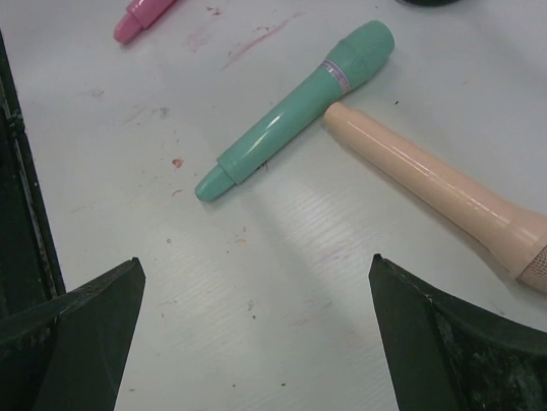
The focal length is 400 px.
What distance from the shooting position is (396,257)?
1.067ft

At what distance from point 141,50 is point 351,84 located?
0.932 feet

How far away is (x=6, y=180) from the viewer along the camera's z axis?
0.475 metres

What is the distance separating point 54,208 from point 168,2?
0.292 metres

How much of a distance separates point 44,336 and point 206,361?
0.875ft

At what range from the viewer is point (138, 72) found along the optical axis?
0.491m

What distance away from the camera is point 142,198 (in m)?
0.414

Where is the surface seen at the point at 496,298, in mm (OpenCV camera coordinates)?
(167, 70, 294)

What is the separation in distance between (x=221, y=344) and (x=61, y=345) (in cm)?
25.7

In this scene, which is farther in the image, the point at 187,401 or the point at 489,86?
the point at 489,86

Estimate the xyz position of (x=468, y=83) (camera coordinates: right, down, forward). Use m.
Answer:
(0.181, -0.113, 0.372)

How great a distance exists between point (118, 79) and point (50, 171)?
0.454ft

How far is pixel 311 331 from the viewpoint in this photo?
31.9cm

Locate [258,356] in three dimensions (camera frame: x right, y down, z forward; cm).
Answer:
(-1.2, 12.3, 32.1)

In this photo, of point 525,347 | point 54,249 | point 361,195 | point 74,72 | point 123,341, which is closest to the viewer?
point 525,347

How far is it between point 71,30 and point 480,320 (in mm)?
640

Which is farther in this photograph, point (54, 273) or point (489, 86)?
point (54, 273)

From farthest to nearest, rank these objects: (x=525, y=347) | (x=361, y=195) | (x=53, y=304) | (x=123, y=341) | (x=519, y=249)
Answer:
(x=361, y=195) → (x=519, y=249) → (x=123, y=341) → (x=53, y=304) → (x=525, y=347)

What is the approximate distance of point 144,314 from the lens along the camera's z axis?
1.184 feet

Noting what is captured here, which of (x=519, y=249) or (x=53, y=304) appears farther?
(x=519, y=249)

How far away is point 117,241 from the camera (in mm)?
401

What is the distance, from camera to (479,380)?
2.81 inches

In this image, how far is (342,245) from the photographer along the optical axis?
34.1cm
